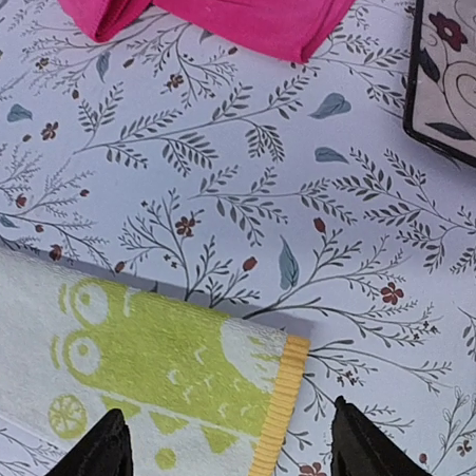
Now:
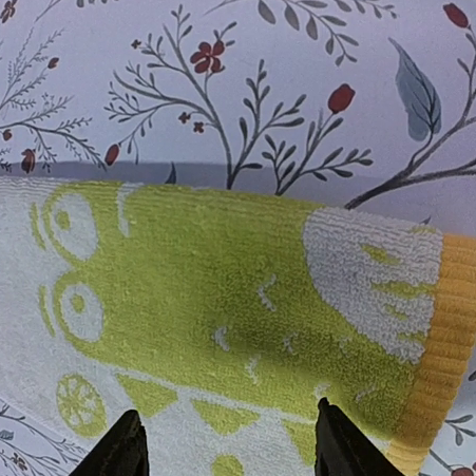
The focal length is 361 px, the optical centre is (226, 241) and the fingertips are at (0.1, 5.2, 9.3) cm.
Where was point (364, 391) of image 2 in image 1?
[245, 409]
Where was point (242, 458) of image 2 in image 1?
[175, 450]
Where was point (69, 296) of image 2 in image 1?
[77, 344]
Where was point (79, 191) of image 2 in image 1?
[100, 285]
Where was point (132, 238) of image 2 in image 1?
[130, 317]
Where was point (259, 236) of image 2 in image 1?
[200, 327]
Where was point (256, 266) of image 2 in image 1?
[196, 341]
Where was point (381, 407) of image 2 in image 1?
[253, 418]
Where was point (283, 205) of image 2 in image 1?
[213, 313]
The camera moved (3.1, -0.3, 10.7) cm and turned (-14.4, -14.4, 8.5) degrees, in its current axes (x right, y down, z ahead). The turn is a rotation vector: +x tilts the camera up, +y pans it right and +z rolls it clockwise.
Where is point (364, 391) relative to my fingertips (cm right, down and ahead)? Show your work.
Match in image 1: (245, 409)
Lens distortion: too large to triangulate
Estimated depth ≈ 9.6 cm
Right of the camera ≈ 4.1 cm
Down from the camera ≈ 4.5 cm
Offset = (right, down, depth) - fingertips = (4.1, 4.5, 9.6) - (0.1, 5.2, 9.3) = (4.0, -0.7, 0.3) cm
Between the fingers? maybe
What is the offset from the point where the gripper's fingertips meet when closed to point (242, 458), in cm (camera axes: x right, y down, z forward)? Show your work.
Match in image 1: (175, 450)
Lens distortion: too large to triangulate
Estimated depth ≈ 11.8 cm
Right of the camera ≈ 0.6 cm
Down from the camera ≈ 8.1 cm
Offset = (right, down, depth) - fingertips = (0.6, 8.1, 11.8) - (0.1, 5.2, 9.3) = (0.5, 2.9, 2.5) cm
Between the fingers? no
